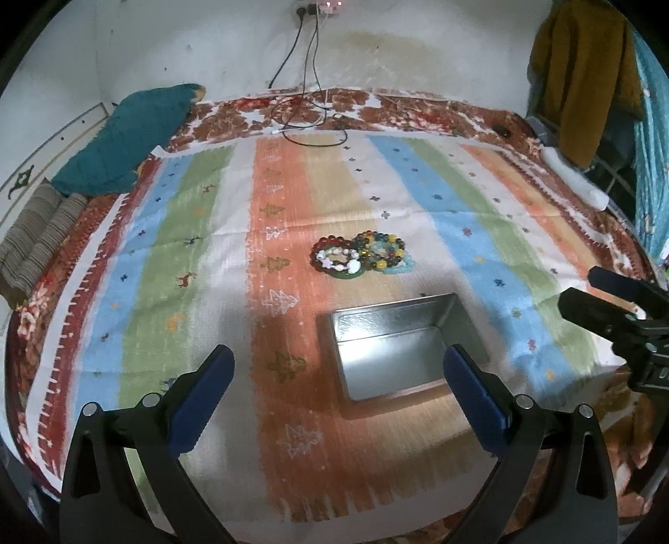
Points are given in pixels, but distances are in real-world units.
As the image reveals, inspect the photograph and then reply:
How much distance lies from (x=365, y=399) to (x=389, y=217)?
12.83 inches

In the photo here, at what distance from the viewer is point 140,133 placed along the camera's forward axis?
0.521 meters

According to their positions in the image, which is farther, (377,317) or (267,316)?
(267,316)

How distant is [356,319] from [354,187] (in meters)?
0.321

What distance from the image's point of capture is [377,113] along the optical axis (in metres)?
0.792

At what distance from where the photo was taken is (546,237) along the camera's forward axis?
1.494ft

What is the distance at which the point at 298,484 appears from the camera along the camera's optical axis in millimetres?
175

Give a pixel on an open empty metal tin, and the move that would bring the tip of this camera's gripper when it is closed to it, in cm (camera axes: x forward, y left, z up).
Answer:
(404,344), offset (15.2, -7.5, -4.4)

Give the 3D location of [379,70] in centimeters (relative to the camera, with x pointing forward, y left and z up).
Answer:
(79.7, -16.4, 84.6)

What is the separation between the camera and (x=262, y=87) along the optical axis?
795mm

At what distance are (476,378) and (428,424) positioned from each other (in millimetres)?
186

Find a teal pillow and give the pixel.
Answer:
(126, 138)

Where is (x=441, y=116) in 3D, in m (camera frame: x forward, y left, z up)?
(0.826, -0.411, 0.639)

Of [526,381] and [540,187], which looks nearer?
[526,381]

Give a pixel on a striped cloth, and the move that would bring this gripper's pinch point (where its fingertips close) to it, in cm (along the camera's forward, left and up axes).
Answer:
[209, 234], offset (25.0, 21.2, 10.2)

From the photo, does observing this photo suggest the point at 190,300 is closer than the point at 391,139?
Yes

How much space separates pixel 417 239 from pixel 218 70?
39.54 inches

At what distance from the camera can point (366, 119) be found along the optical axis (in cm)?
75.7

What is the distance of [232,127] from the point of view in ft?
2.229

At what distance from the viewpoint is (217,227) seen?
39.4 cm
